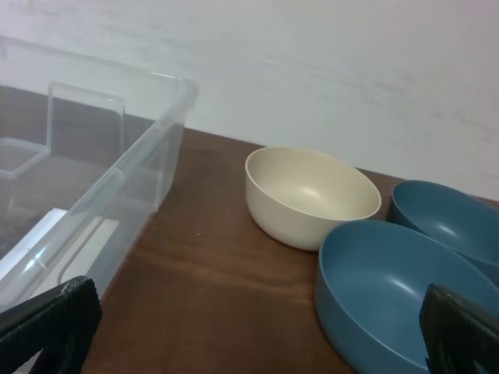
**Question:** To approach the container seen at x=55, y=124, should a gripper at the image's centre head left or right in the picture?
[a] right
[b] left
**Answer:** b

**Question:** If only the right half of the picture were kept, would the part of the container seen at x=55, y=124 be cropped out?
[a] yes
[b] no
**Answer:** a

